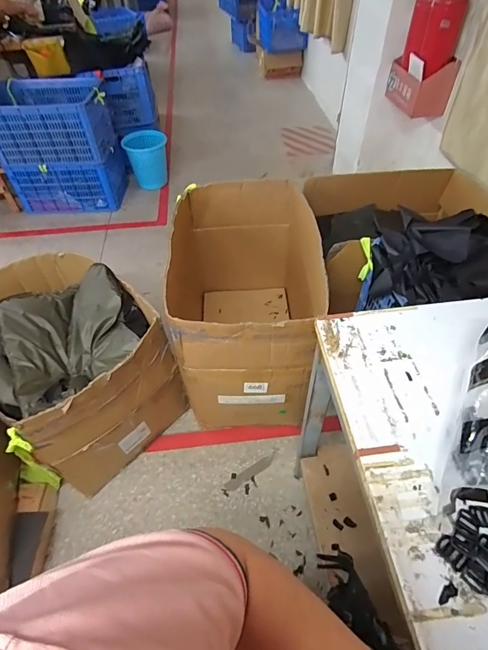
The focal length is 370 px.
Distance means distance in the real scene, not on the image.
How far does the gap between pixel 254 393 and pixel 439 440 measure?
0.639 meters

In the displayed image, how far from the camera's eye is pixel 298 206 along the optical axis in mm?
1377

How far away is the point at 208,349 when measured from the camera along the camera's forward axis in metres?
0.987

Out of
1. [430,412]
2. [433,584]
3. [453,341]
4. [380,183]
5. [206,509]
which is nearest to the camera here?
[433,584]

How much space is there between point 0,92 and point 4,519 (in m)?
2.052

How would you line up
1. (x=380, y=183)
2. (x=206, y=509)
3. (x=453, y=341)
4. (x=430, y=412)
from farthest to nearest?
(x=380, y=183)
(x=206, y=509)
(x=453, y=341)
(x=430, y=412)

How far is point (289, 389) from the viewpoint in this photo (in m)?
1.121

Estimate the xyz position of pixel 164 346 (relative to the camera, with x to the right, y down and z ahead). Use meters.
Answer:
(-0.231, 0.063, 1.067)

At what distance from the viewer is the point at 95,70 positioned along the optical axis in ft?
6.593

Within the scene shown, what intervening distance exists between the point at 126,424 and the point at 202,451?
0.332 metres

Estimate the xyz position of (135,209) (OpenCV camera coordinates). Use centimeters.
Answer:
(-65.8, -70.1, 222.7)

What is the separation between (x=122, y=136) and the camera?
2194 mm

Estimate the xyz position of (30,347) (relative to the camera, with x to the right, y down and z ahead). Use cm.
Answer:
(-57.0, 6.0, 98.5)

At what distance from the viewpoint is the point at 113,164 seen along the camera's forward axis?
2.104 m

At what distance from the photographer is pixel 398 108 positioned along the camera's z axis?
1.649m

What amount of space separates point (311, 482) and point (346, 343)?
552 millimetres

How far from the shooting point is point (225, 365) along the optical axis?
1.041 m

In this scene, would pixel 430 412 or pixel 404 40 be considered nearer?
pixel 430 412

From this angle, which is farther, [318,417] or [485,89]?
[485,89]

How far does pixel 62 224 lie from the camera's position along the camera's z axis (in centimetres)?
214.0

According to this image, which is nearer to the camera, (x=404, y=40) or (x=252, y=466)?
(x=252, y=466)

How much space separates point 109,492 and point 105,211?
1.629 m

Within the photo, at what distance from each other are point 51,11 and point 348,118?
1765 mm
